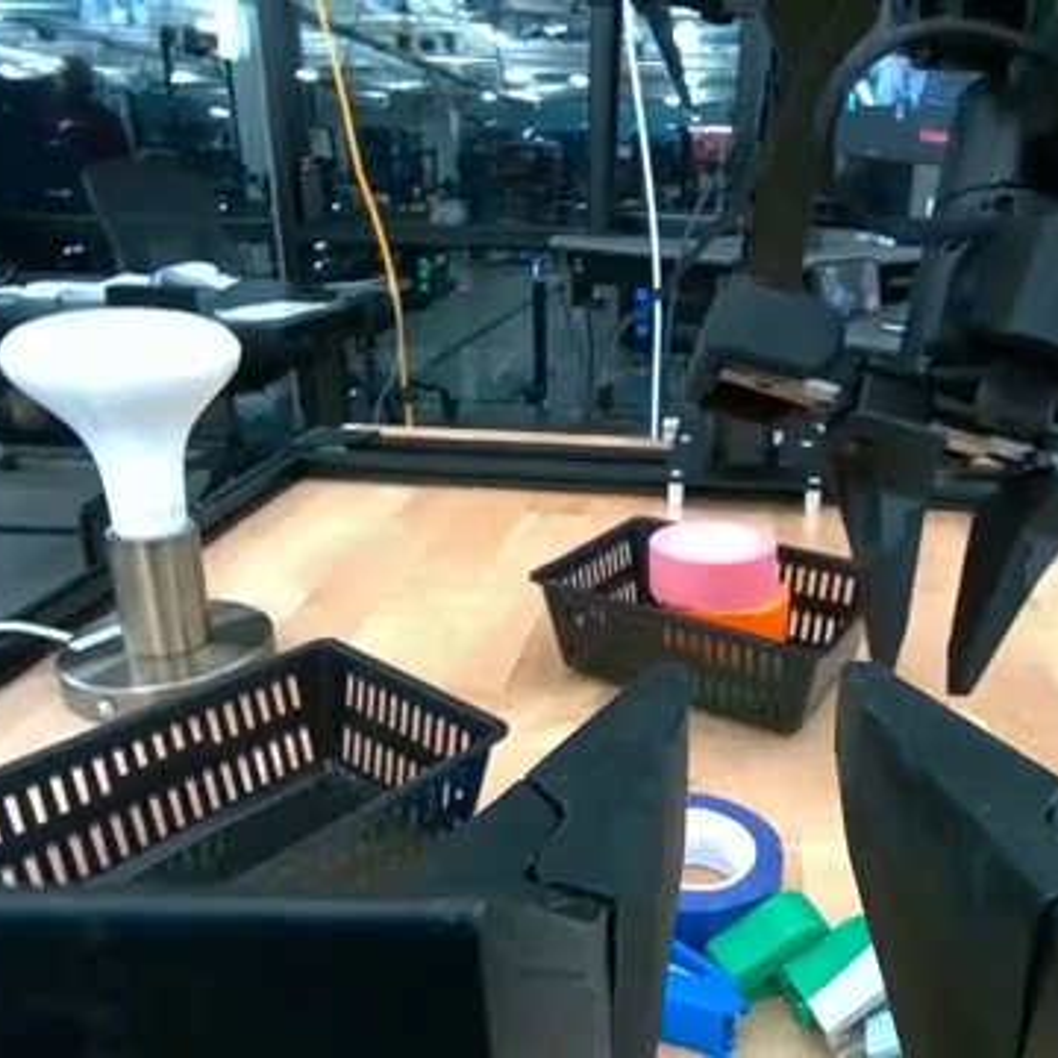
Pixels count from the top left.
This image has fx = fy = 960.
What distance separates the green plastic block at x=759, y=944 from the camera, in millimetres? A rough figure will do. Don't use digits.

Two hundred ninety-seven millimetres.

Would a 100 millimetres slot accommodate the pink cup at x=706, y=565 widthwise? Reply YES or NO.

YES.

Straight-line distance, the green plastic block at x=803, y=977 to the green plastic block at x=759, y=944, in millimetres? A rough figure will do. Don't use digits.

Sixteen millimetres.

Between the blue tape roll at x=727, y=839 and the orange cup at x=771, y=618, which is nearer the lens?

The blue tape roll.

